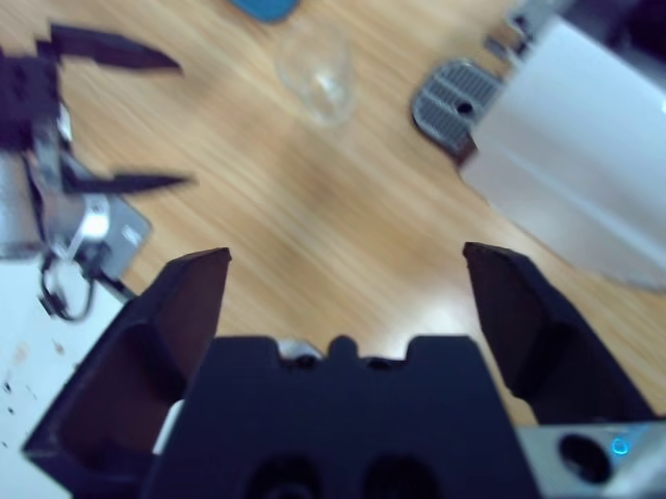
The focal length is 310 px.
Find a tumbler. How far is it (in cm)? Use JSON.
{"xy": [318, 72], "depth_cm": 35.1}
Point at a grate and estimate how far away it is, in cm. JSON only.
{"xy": [456, 101], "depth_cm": 33.4}
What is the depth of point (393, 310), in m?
0.38
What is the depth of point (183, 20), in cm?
40.4
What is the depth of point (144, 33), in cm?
41.3
